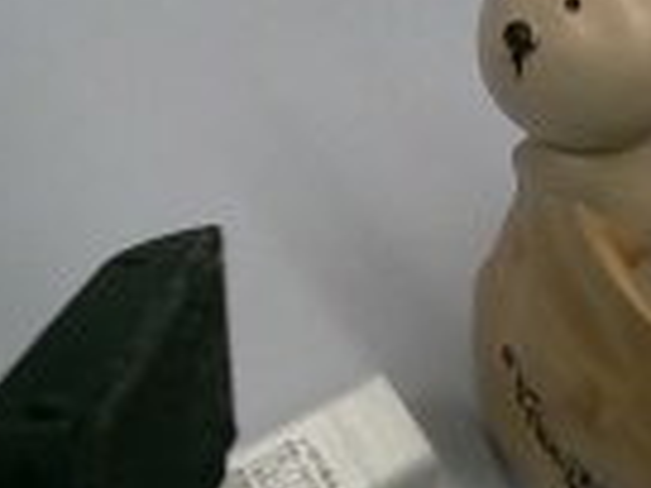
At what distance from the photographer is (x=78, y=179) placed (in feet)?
0.750

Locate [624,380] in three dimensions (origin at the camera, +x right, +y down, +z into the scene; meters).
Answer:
(0.036, 0.017, 0.123)

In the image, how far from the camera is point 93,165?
0.756ft

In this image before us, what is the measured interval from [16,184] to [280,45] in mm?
66

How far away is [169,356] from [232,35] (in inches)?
6.80

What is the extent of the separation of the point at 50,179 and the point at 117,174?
1.4 centimetres

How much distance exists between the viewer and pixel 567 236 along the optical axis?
122mm

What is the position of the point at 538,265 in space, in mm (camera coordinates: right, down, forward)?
(28, 3, 133)

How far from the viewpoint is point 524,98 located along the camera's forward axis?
0.113 m

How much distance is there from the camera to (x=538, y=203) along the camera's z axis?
12.6cm

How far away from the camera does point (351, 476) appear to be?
0.166m

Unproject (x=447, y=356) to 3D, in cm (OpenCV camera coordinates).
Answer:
(2.4, 2.2, 19.8)

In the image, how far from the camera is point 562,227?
0.402ft

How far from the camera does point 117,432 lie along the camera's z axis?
73 mm

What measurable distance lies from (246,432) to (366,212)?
0.053 meters

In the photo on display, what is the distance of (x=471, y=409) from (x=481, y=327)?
1.02 inches

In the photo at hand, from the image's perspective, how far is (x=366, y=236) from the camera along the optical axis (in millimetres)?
214

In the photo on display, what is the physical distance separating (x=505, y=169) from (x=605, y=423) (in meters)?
0.097
